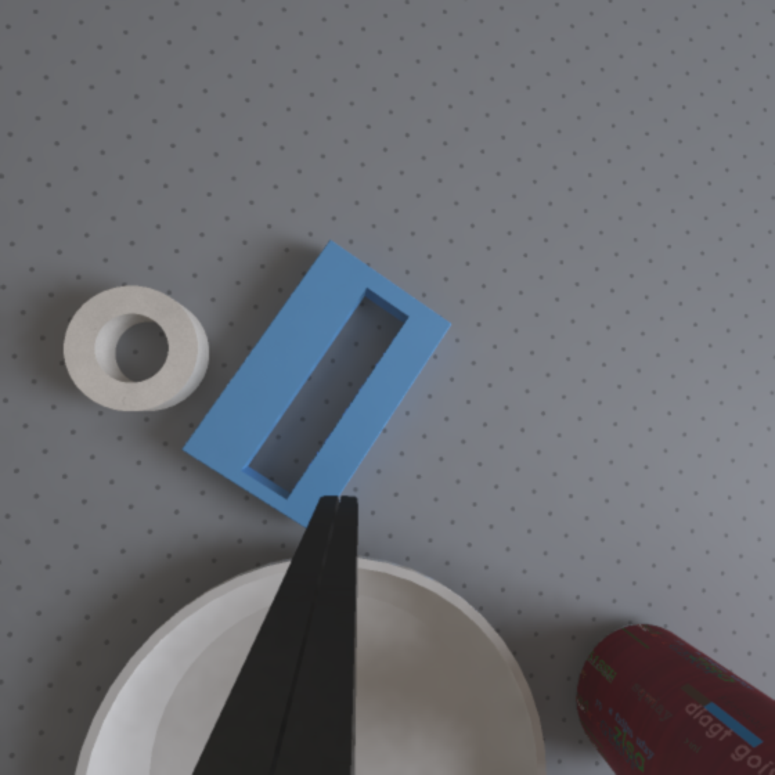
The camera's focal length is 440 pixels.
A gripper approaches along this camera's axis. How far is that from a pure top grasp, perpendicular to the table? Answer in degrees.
8
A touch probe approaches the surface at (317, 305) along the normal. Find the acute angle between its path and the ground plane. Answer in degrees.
90
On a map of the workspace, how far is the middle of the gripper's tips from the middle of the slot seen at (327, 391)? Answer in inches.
1.4
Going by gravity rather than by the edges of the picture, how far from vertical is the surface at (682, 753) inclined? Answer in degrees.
0
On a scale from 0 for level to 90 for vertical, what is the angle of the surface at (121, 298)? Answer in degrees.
0
